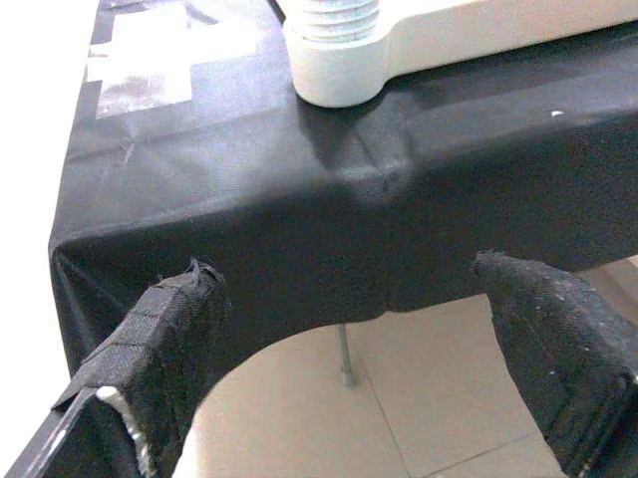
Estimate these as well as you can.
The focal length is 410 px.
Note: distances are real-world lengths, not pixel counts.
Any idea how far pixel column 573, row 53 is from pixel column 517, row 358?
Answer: 30.2 centimetres
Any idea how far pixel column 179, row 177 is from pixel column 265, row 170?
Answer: 5.2 centimetres
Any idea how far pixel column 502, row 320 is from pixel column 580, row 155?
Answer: 21.4 centimetres
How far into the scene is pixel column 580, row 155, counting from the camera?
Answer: 25.6 centimetres
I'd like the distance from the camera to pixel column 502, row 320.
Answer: 9.4 centimetres
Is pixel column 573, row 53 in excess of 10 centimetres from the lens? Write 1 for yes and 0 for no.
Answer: 1
